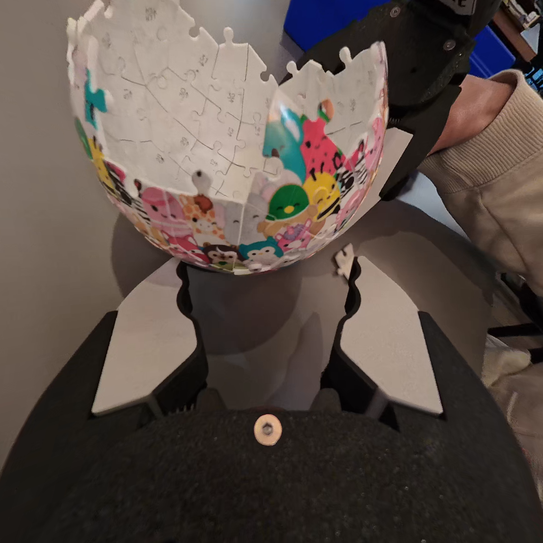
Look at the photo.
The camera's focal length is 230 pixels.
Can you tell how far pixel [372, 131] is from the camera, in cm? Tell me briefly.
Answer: Seen from the camera, pixel [372, 131] lies at a depth of 7.4 cm.
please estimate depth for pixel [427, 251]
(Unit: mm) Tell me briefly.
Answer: The z-distance from the camera to pixel [427, 251] is 272 mm.
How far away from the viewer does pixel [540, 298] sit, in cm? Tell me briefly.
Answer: From the lens, pixel [540, 298] is about 33.6 cm away.
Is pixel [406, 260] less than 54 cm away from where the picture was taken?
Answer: Yes
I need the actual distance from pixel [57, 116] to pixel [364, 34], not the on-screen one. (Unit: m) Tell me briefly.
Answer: The actual distance between pixel [57, 116] and pixel [364, 34] is close to 0.205 m.
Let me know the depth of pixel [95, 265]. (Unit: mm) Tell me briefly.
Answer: Pixel [95, 265] sits 132 mm from the camera.
